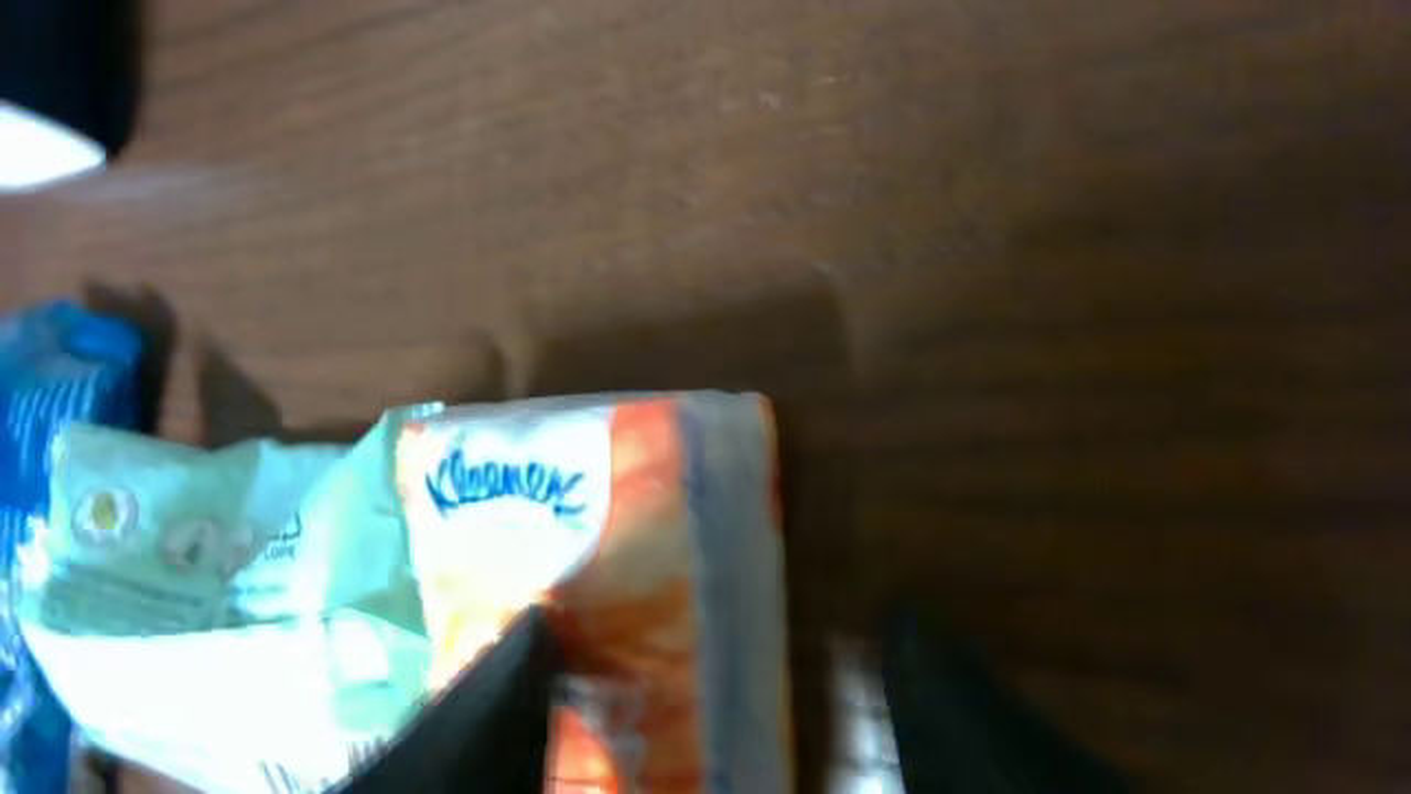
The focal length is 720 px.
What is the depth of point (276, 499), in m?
0.15
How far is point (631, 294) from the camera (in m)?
0.12
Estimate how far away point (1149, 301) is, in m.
0.08
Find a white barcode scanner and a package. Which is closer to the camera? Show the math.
White barcode scanner: pixel (67, 36), depth ≈ 19.0 cm
Package: pixel (589, 503), depth ≈ 8.5 cm
Comparison: 8.5 < 19.0
Closer to the camera: package
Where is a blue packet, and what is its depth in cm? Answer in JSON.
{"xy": [71, 351], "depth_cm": 19.0}
